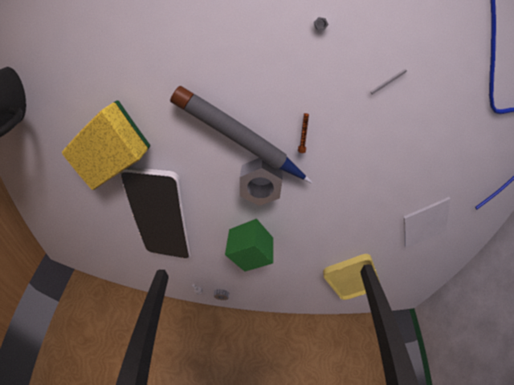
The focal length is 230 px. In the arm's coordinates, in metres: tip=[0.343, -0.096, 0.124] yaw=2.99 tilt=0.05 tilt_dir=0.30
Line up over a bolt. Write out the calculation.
Bolt: pixel (303, 134)
Going straight down, the gripper lands at: (267, 156)
Error right in the picture: about 0.032 m
Error up in the picture: about 0.016 m
Picture right, in the arm's axes = (cos(yaw), sin(yaw)) = (cos(2.99), sin(2.99)) = (-0.989, 0.151)
Picture up, in the arm's axes = (-sin(yaw), cos(yaw)) = (-0.151, -0.989)
Move = error right * picture right + error up * picture up = 0.032 * (-0.989, 0.151) + 0.016 * (-0.151, -0.989) = (-0.034, -0.011) m
New position = tip + move = (0.343, -0.096) + (-0.034, -0.011) = (0.309, -0.107) m
Distance to move = sqrt((-0.034)^2 + (-0.011)^2) = 0.036 m
Lined up before moving (within 0.02 m)? 0.036 >= 0.02, so no
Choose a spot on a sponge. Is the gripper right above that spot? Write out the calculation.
Sponge: pixel (106, 146)
Going straight down, the gripper lands at: (267, 156)
Error right in the picture: about -0.147 m
Error up in the picture: about 0.024 m
Picture right, in the arm's axes = (cos(yaw), sin(yaw)) = (cos(2.99), sin(2.99)) = (-0.989, 0.151)
Picture up, in the arm's axes = (-sin(yaw), cos(yaw)) = (-0.151, -0.989)
Move = error right * picture right + error up * picture up = -0.147 * (-0.989, 0.151) + 0.024 * (-0.151, -0.989) = (0.142, -0.046) m
New position = tip + move = (0.343, -0.096) + (0.142, -0.046) = (0.485, -0.142) m
Distance to move = sqrt(0.142^2 + (-0.046)^2) = 0.149 m
Lined up (within 0.02 m)? 0.149 >= 0.02, so no
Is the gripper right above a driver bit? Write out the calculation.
Driver bit: pixel (388, 81)
Going straight down, the gripper lands at: (267, 156)
Error right in the picture: about 0.104 m
Error up in the picture: about 0.069 m
Picture right, in the arm's axes = (cos(yaw), sin(yaw)) = (cos(2.99), sin(2.99)) = (-0.989, 0.151)
Picture up, in the arm's axes = (-sin(yaw), cos(yaw)) = (-0.151, -0.989)
Move = error right * picture right + error up * picture up = 0.104 * (-0.989, 0.151) + 0.069 * (-0.151, -0.989) = (-0.113, -0.053) m
New position = tip + move = (0.343, -0.096) + (-0.113, -0.053) = (0.230, -0.149) m
Distance to move = sqrt((-0.113)^2 + (-0.053)^2) = 0.125 m
Lined up (within 0.02 m)? 0.125 >= 0.02, so no
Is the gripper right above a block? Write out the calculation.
Block: pixel (250, 245)
Going straight down, the gripper lands at: (267, 156)
Error right in the picture: about -0.018 m
Error up in the picture: about -0.095 m
Picture right, in the arm's axes = (cos(yaw), sin(yaw)) = (cos(2.99), sin(2.99)) = (-0.989, 0.151)
Picture up, in the arm's axes = (-sin(yaw), cos(yaw)) = (-0.151, -0.989)
Move = error right * picture right + error up * picture up = -0.018 * (-0.989, 0.151) + (-0.095) * (-0.151, -0.989) = (0.032, 0.091) m
New position = tip + move = (0.343, -0.096) + (0.032, 0.091) = (0.375, -0.005) m
Distance to move = sqrt(0.032^2 + 0.091^2) = 0.096 m
Lined up (within 0.02 m)? 0.096 >= 0.02, so no
